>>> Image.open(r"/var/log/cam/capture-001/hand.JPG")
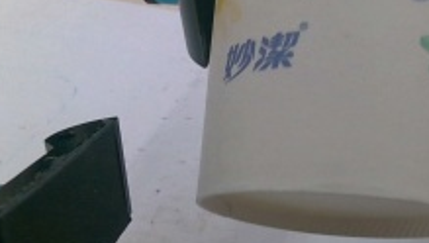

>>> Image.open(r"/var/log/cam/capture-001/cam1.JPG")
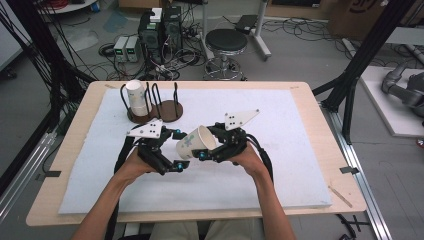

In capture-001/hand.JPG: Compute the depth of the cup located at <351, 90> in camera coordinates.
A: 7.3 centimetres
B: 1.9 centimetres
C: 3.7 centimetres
A: 7.3 centimetres

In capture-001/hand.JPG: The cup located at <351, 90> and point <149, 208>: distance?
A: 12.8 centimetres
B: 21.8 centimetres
B: 21.8 centimetres

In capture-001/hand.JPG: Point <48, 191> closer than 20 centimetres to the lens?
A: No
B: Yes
B: Yes

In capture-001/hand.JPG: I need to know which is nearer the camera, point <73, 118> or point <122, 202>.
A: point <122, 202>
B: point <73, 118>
A: point <122, 202>

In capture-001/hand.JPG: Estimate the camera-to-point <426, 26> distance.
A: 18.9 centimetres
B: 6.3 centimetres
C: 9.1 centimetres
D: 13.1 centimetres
B: 6.3 centimetres

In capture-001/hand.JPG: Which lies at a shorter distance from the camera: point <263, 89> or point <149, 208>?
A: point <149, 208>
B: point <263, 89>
B: point <263, 89>

